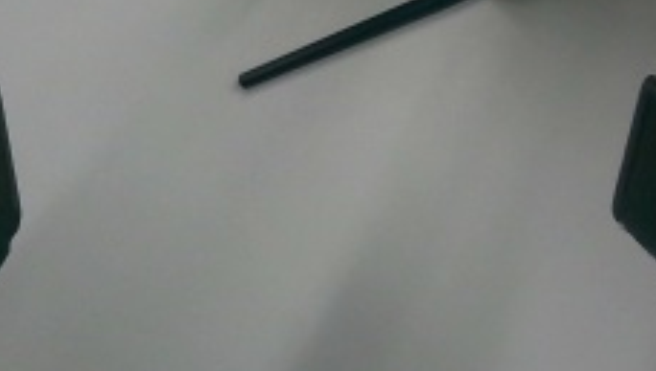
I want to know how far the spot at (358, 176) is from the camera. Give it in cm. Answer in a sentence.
From where the picture was taken, the spot at (358, 176) is about 20.6 cm away.
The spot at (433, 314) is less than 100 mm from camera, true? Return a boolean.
false
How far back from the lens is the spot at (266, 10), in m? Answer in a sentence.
The distance between the lens and the spot at (266, 10) is 0.239 m.
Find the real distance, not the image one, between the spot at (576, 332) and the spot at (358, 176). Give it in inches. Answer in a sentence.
The spot at (358, 176) lies at a distance from the spot at (576, 332) of about 3.0 in.
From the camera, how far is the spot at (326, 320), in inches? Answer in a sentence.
The spot at (326, 320) lies at roughly 7.1 in from the camera.
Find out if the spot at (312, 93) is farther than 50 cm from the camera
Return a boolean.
false
